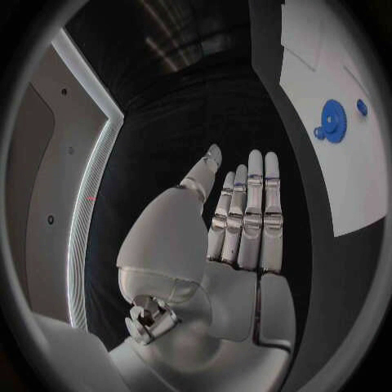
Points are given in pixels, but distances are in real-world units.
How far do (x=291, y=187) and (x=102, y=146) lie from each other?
84.90 inches

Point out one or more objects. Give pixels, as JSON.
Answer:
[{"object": "gear", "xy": [331, 120]}]

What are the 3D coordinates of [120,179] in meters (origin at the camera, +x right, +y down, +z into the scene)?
(-0.841, -0.145, 1.046)

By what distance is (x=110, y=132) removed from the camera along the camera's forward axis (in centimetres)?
130.1

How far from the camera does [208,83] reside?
1.03m

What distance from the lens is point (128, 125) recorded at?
1.36m

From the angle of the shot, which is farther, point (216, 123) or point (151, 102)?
point (151, 102)

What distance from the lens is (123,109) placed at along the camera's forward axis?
1377mm

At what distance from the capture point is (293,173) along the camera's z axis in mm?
528

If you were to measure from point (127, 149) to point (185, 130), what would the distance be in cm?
82.3

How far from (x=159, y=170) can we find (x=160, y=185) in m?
0.12

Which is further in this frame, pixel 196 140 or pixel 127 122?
pixel 127 122

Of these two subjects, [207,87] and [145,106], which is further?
[145,106]

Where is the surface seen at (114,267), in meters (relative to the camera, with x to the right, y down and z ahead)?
(-0.756, 0.532, 0.756)

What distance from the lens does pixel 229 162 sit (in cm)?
69.6

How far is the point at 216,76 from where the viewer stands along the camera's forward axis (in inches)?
37.71

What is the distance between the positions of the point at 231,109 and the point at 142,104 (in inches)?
53.13

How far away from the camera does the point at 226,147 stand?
73.4 cm
